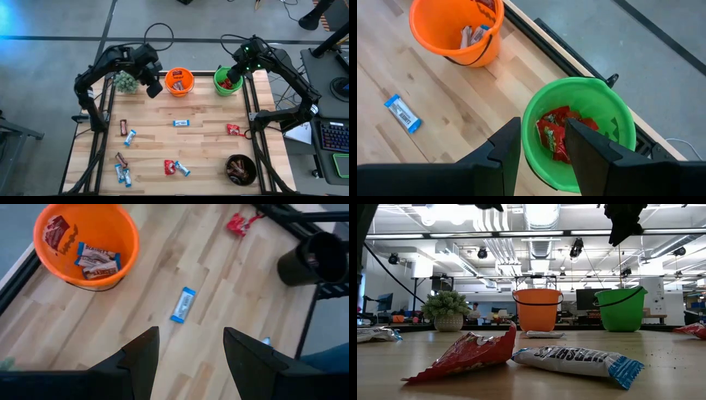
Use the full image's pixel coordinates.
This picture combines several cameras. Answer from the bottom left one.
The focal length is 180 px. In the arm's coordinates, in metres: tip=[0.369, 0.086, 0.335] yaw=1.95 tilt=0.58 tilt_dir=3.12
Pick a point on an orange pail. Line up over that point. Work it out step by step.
Orange pail: pixel (84, 241)
Where the gripper would land: (146, 335)
Gap right in the picture ≈ -0.148 m
Gap up in the picture ≈ 0.209 m
Picture right, in the arm's axes = (cos(yaw), sin(yaw)) = (cos(1.95), sin(1.95)) = (-0.370, 0.929)
Picture up, in the arm's axes = (-sin(yaw), cos(yaw)) = (-0.929, -0.370)
Move = gap right × picture right + gap up × picture up = -0.148 × (-0.370, 0.929) + 0.209 × (-0.929, -0.370) = (-0.139, -0.215) m
Goal = tip + move = (0.369, 0.086) + (-0.139, -0.215) = (0.230, -0.129) m
Distance to move = √((-0.139)² + (-0.215)²) = 0.256 m
Lined up to begin with (within 0.02 m)? 0.256 ≥ 0.02, so no
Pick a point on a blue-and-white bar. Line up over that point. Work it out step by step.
Blue-and-white bar: pixel (182, 304)
Where the gripper would land: (146, 335)
Gap right in the picture ≈ 0.090 m
Gap up in the picture ≈ 0.077 m
Picture right, in the arm's axes = (cos(yaw), sin(yaw)) = (cos(1.95), sin(1.95)) = (-0.370, 0.929)
Picture up, in the arm's axes = (-sin(yaw), cos(yaw)) = (-0.929, -0.370)
Move = gap right × picture right + gap up × picture up = 0.090 × (-0.370, 0.929) + 0.077 × (-0.929, -0.370) = (-0.105, 0.055) m
Goal = tip + move = (0.369, 0.086) + (-0.105, 0.055) = (0.264, 0.141) m
Distance to move = √((-0.105)² + 0.055²) = 0.119 m
Lined up to begin with (within 0.02 m)? 0.119 ≥ 0.02, so no
